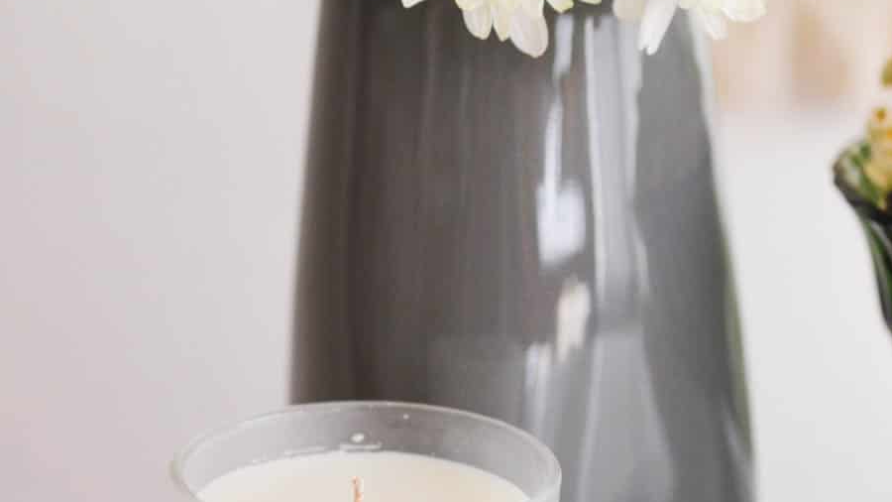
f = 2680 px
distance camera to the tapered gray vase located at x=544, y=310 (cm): 62.6
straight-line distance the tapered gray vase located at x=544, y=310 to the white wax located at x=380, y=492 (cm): 6.8
